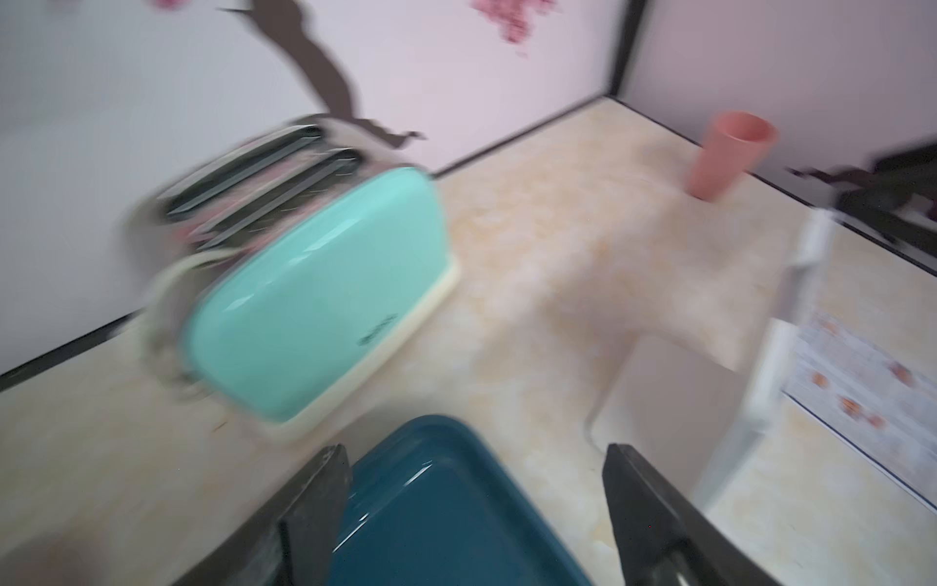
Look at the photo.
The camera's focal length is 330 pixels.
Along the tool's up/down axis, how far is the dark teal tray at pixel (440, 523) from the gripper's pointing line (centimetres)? 23.0 down
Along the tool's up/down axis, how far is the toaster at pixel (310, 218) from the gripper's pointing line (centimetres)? 1.4 up
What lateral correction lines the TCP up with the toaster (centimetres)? 12.5 to the left
